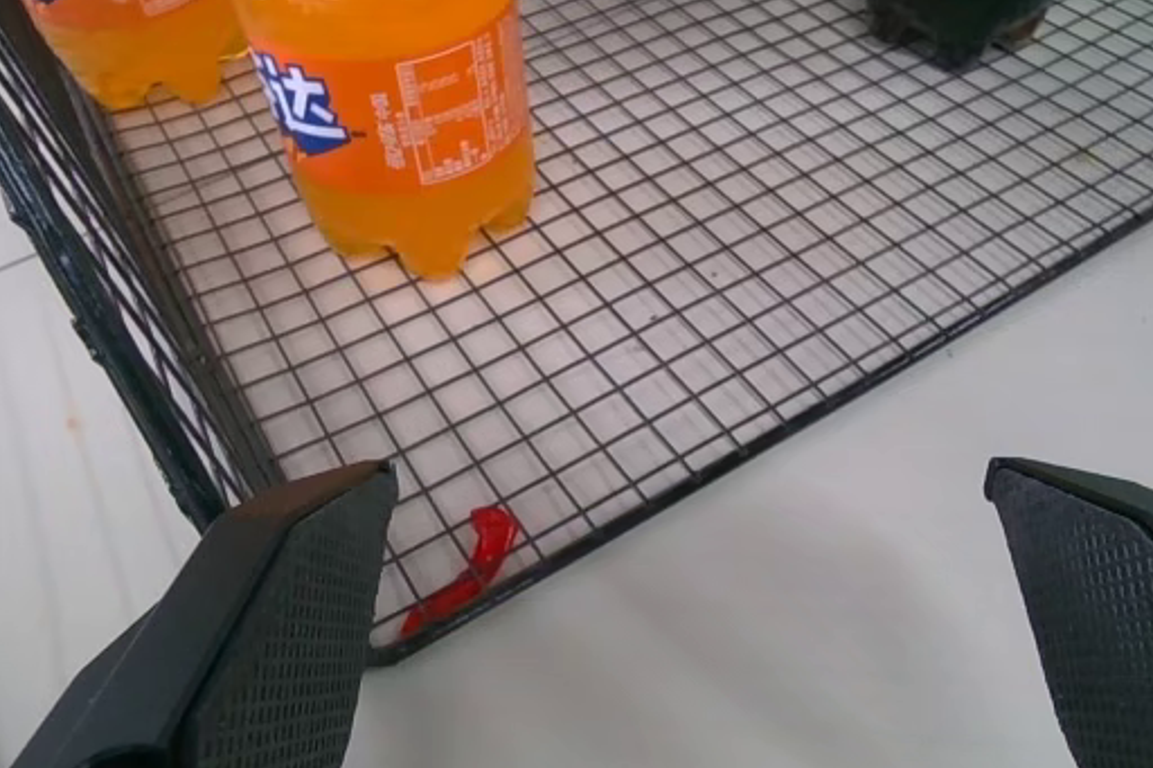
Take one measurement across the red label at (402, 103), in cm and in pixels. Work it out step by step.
Physical span ≈ 5.7 cm
Endpoints: (278, 120), (524, 88)
Span in pixels = √((524 - 278)² + (120 - 88)²) = 248 px
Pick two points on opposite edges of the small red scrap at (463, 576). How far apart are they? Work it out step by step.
Physical span ≈ 2.8 cm
Endpoints: (434, 623), (506, 511)
Span in pixels = √((506 - 434)² + (623 - 511)²) = 133 px
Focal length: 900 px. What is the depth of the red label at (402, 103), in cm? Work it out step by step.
Distance = focal length · physical span / span in pixels = 900 · 5.7 / 248 = 20.7 cm
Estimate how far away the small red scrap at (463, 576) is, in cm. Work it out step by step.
Distance = focal length · physical span / span in pixels = 900 · 2.8 / 133 = 18.9 cm
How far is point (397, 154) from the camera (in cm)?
20.3
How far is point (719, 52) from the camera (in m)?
0.297
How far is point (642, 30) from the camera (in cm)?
30.6
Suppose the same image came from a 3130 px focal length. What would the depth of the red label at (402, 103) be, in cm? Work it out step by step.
Distance = focal length · physical span / span in pixels = 3130 · 5.7 / 248 = 71.9 cm
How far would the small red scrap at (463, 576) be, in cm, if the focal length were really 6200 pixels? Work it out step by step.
Distance = focal length · physical span / span in pixels = 6200 · 2.8 / 133 = 130.5 cm
